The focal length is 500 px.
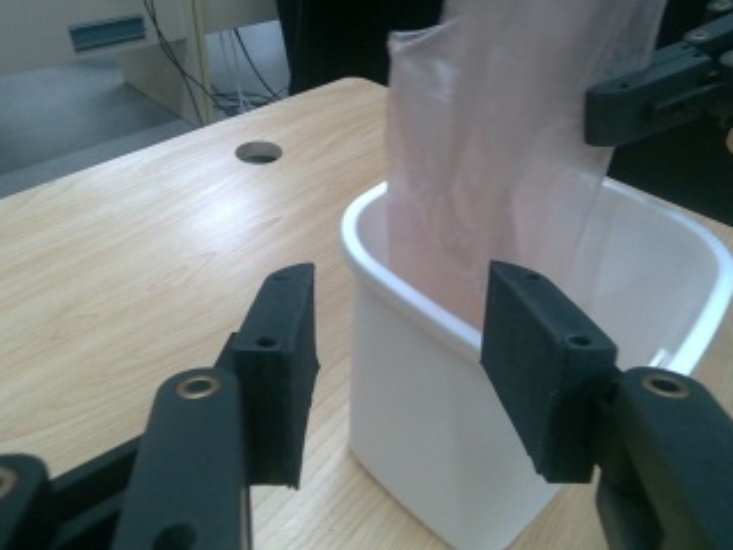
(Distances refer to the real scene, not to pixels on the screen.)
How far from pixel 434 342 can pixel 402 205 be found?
54 mm

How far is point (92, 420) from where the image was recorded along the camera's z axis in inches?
11.03

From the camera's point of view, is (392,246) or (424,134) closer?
(424,134)

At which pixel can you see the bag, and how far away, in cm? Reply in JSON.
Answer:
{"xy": [505, 147], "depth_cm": 17.7}

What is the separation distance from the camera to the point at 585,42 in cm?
16.5

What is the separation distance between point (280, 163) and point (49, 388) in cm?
30.4

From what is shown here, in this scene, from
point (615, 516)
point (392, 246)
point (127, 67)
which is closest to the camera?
point (615, 516)

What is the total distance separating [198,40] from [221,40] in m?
0.312

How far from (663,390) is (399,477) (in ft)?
0.649

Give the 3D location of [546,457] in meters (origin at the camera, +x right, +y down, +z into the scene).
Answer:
(0.028, 0.028, 0.078)

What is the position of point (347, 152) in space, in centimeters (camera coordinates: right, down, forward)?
(-2.2, -13.4, 54.1)

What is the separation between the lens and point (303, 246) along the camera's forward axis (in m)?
0.415

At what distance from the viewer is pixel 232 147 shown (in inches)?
20.71

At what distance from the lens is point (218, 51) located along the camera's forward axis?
1.786m

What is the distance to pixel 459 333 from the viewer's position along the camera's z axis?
15.2 centimetres

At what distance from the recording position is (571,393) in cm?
7.4

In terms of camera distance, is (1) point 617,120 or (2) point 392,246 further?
(2) point 392,246

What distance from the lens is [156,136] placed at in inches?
65.18
